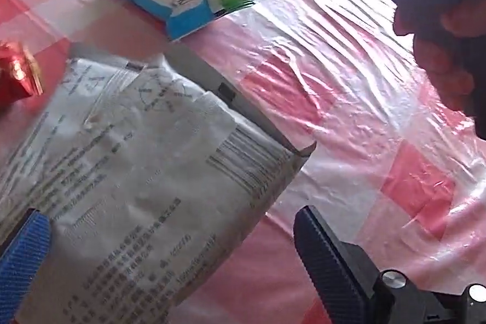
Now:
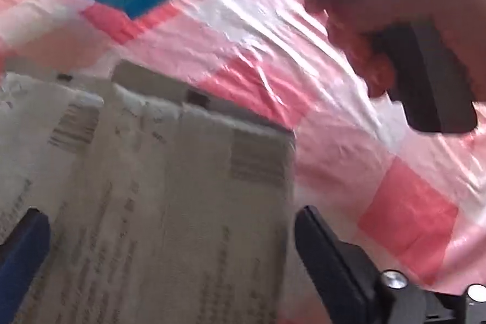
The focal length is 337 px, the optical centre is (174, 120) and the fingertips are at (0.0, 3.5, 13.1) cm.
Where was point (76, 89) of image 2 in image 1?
[152, 73]
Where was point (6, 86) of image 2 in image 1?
[79, 70]
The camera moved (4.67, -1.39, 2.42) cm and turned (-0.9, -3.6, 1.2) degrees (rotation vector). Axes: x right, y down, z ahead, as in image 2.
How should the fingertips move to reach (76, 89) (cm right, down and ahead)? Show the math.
Same point in image 1: (152, 73)
Lens distortion: small
Corrected for the turn = (152, 73) rotated by (0.9, 3.6, -1.2) degrees = (172, 68)
Disparity in x = 172 − 76 = 96 px
Pixels from centre = 172 − 174 = -2 px
Depth = (focal length × move right − pixels from centre × move ahead) ÷ disparity = (337 × 4.67 − (-2) × 2.42) ÷ 96 = (1573.79 − (-4.84)) ÷ 96 = 1578.63 ÷ 96 = 16.4 cm
Right of the camera ≈ -4.9 cm
Down from the camera ≈ -1.6 cm
Offset = (right, down, depth) − fingertips = (-4.9, -1.6, 16.4) − (0.0, 3.5, 13.1) = (-4.9, -5.1, 3.3) cm
Between the fingers? no
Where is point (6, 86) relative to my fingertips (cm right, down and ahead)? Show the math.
Same point in image 1: (79, 70)
Lens distortion: too large to triangulate
Depth ≈ 16.1 cm
Right of the camera ≈ -8.9 cm
Down from the camera ≈ -1.8 cm
Offset = (right, down, depth) − fingertips = (-8.9, -1.8, 16.1) − (0.0, 3.5, 13.1) = (-8.9, -5.3, 3.0) cm
Between the fingers? no
